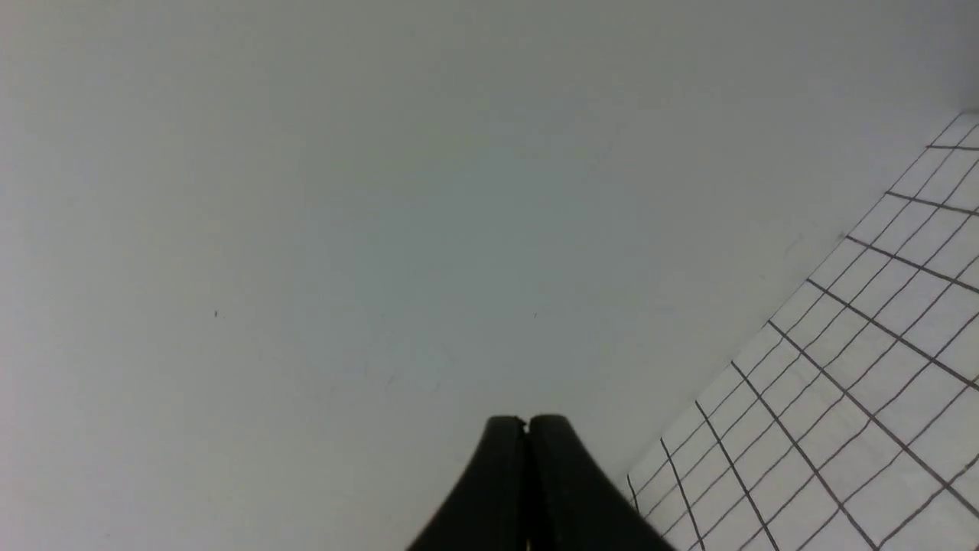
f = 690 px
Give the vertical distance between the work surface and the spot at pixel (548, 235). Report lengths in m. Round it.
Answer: about 0.20 m
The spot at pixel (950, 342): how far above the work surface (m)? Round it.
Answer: about 0.00 m
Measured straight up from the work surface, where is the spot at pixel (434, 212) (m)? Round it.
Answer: about 0.29 m
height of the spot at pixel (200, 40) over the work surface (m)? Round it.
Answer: about 0.52 m
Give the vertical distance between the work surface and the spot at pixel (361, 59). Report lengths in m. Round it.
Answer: about 0.40 m
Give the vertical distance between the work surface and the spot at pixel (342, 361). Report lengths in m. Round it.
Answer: about 0.27 m
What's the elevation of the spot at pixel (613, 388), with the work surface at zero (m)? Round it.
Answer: about 0.06 m
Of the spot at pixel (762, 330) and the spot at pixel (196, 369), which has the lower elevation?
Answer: the spot at pixel (762, 330)
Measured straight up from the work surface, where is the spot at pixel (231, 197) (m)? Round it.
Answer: about 0.43 m
